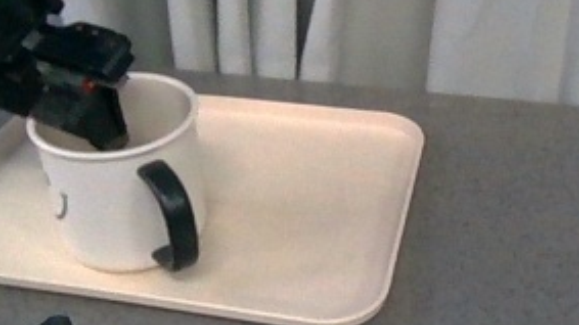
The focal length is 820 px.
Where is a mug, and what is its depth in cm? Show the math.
Pixel: (127, 205)
Edge pixels: (47, 181), (200, 169)
Size in the image = √((200 - 47)² + (181 - 169)²) = 153 px
Physical size ≈ 8.3 cm
Distance = focal length · physical size / size in the image = 820 · 8.3 / 153 = 44.5 cm
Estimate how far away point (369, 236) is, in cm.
51.2
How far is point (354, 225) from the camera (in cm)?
52.0
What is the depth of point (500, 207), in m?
0.541
